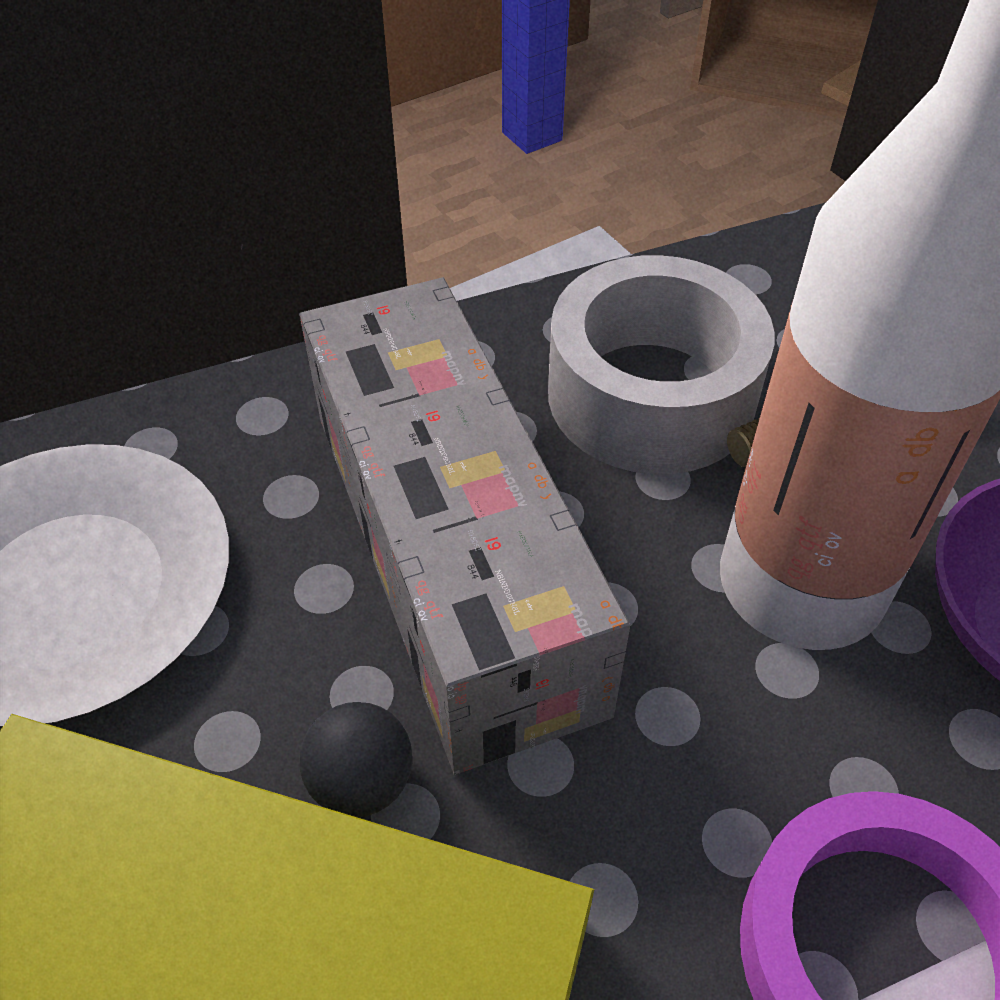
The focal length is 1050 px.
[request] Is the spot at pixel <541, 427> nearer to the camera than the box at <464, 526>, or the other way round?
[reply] The box at <464, 526> is nearer.
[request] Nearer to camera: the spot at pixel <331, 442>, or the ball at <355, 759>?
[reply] I'd say the ball at <355, 759>.
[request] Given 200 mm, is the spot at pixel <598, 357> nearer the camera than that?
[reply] No.
